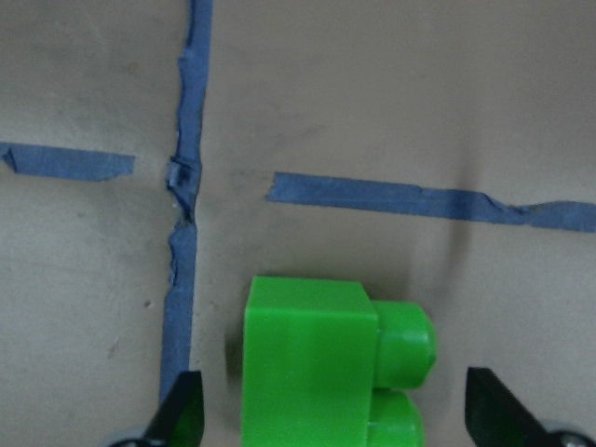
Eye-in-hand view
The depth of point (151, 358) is 16 centimeters.
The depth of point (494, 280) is 15 centimeters.
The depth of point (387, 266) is 15 centimeters.
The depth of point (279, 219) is 15 centimeters.
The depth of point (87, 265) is 15 centimeters.
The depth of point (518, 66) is 14 centimeters.
